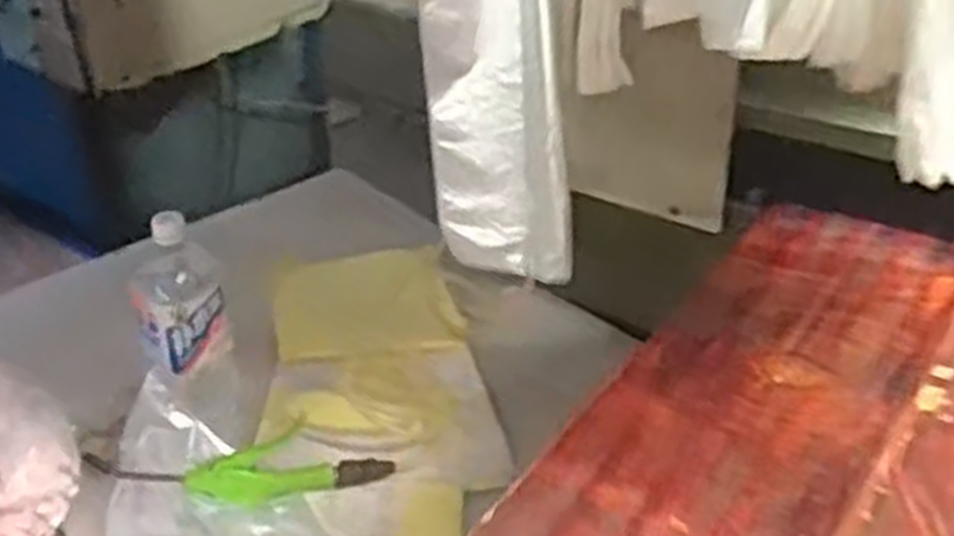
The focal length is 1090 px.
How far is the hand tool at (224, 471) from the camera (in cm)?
96.7
